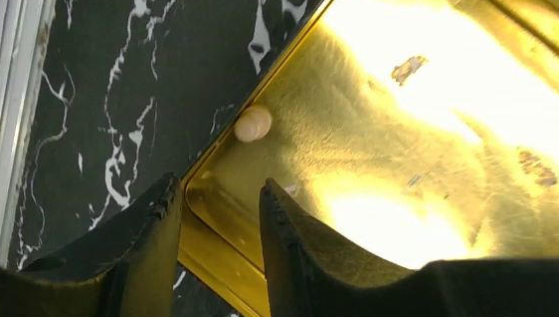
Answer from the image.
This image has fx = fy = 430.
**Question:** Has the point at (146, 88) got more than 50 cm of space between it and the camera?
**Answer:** no

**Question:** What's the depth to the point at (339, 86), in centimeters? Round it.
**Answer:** 21 cm

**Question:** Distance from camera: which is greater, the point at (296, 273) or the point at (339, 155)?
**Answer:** the point at (339, 155)

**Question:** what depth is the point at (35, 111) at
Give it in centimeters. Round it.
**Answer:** 23 cm

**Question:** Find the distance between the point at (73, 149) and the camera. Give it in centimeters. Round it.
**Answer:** 24 cm

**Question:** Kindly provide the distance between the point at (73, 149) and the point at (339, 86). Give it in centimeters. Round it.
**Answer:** 15 cm

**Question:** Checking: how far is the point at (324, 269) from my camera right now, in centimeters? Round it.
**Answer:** 7 cm

